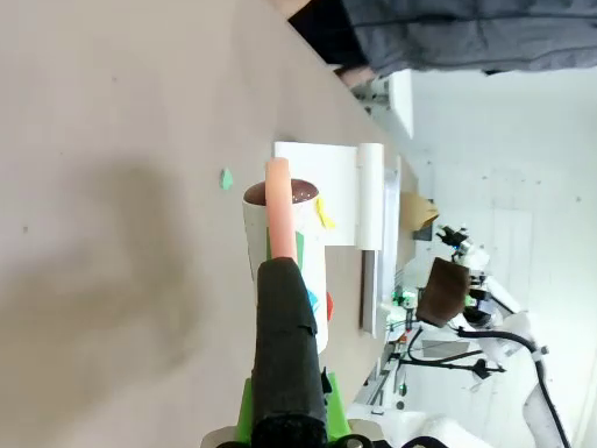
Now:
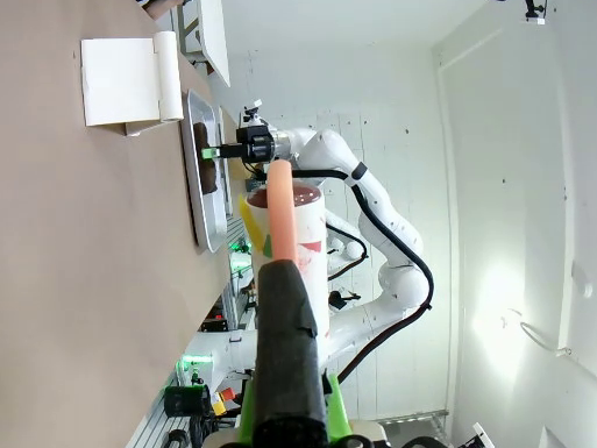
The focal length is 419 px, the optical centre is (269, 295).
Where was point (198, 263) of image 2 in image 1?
[358, 343]
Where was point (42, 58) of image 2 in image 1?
[230, 177]
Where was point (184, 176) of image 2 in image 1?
[360, 259]
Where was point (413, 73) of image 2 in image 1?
[589, 139]
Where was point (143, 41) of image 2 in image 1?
[345, 149]
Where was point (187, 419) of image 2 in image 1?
out of view
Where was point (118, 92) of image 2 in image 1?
hidden
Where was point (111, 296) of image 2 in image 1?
hidden
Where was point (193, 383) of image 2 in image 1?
hidden
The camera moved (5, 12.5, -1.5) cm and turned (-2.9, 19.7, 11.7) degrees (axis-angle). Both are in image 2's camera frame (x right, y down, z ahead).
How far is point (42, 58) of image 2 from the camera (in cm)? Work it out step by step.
Match in image 1: (230, 177)
Lens distortion: too large to triangulate
Depth by eye ≈ 30.1 cm
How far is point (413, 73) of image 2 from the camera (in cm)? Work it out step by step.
Match in image 1: (589, 139)
Lens distortion: too large to triangulate
Depth by eye ≈ 396.5 cm
